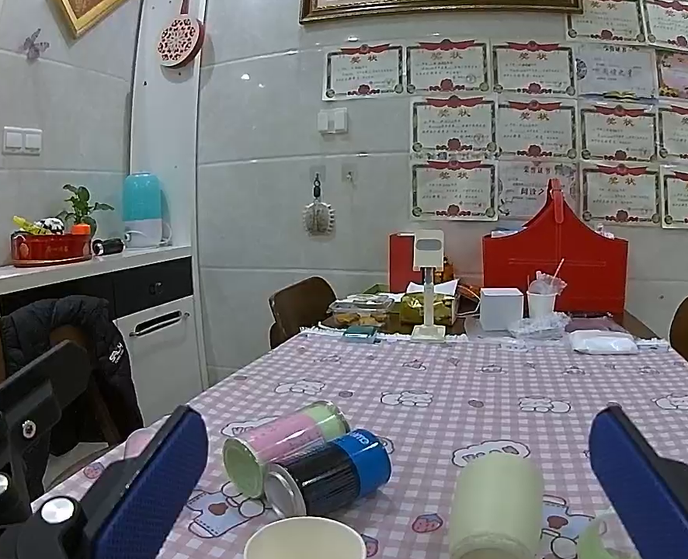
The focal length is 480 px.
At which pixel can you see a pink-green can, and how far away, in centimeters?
(283, 441), 45.9 centimeters

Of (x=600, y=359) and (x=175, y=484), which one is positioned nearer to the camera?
(x=175, y=484)

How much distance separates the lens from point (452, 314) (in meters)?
1.118

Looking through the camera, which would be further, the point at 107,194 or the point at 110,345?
the point at 107,194

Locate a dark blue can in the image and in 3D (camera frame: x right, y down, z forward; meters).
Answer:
(333, 476), at (-0.012, 0.175, 0.404)

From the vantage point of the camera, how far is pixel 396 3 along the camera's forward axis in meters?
1.416

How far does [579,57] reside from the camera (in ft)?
4.163

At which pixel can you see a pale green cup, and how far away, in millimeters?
(496, 522), 297 millimeters

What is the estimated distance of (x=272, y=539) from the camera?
0.278m

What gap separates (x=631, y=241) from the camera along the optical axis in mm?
1302

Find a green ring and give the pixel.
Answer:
(609, 550)

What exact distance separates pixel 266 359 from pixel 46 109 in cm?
125.3

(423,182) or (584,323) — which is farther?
(423,182)

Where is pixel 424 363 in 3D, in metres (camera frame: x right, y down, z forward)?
(0.144, 0.152, 0.851)

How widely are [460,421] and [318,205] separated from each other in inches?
43.94

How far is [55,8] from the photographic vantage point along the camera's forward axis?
1.294 metres

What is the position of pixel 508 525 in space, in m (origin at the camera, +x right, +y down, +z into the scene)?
(0.112, 0.175, 0.293)

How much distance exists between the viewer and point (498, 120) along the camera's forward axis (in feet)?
4.551

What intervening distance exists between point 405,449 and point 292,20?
1.542 metres

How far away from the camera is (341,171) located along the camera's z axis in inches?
61.90

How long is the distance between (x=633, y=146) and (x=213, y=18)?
1.600 meters
